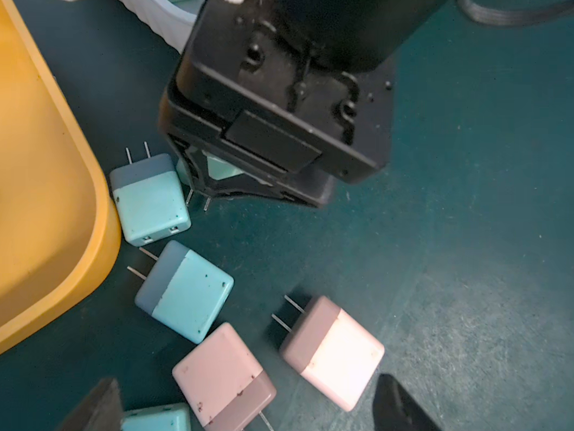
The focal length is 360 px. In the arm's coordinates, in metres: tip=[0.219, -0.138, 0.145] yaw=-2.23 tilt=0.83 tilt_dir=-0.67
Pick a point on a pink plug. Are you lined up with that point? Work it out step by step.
Pink plug: at (217, 374)
Spot straight below the gripper: (246, 344)
Offset right in the picture: about -0.015 m
Offset up in the picture: about -0.014 m
Picture right, in the arm's axes = (cos(yaw), sin(yaw)) = (cos(-2.23), sin(-2.23)) = (-0.612, -0.790)
Picture up, in the arm's axes = (-sin(yaw), cos(yaw)) = (0.790, -0.612)
Move = offset right * picture right + offset up * picture up = -0.015 * (-0.612, -0.790) + (-0.014) * (0.790, -0.612) = (-0.002, 0.020) m
Target = tip + move = (0.219, -0.138) + (-0.002, 0.020) = (0.217, -0.118) m
Distance to move = sqrt((-0.002)^2 + 0.020^2) = 0.02010 m
Lined up (within 0.02 m)? 0.02010 >= 0.02, so no
